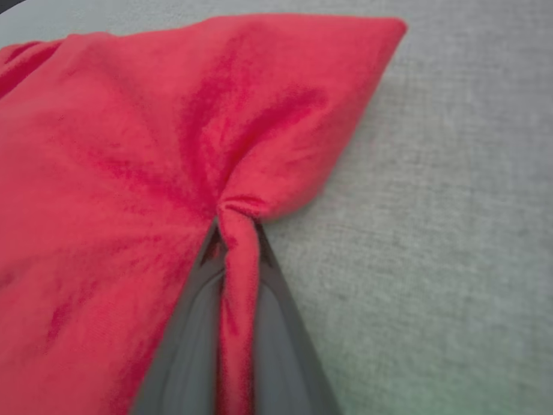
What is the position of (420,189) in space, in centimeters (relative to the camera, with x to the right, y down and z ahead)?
(4.6, -0.6, 10.0)

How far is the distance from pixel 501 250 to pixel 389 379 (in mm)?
48

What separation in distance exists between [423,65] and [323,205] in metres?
0.081

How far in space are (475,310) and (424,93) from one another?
0.268ft

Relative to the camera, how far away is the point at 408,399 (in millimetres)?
75

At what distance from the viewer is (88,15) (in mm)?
220

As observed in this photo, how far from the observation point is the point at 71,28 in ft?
0.688

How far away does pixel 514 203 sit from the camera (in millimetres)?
95

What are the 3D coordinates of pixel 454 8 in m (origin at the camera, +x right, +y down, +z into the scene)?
(0.087, -0.098, 0.151)

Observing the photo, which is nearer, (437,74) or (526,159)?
(526,159)

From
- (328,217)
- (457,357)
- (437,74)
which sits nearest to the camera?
(457,357)

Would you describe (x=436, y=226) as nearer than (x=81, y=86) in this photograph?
Yes

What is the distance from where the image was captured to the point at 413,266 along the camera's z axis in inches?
3.51

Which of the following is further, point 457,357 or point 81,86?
point 81,86

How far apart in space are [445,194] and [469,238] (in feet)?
0.051

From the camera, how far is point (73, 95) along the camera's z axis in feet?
0.370

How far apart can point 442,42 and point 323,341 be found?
137 millimetres

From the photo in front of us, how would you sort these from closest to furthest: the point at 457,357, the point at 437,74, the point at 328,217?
the point at 457,357, the point at 328,217, the point at 437,74

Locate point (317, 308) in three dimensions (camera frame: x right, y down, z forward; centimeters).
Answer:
(1.1, 2.9, 8.6)

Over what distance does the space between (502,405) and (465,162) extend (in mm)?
69

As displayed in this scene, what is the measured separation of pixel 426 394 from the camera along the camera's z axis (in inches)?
2.96

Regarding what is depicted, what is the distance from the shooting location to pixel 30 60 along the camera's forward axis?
143 millimetres

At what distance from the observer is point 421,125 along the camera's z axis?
0.372 feet
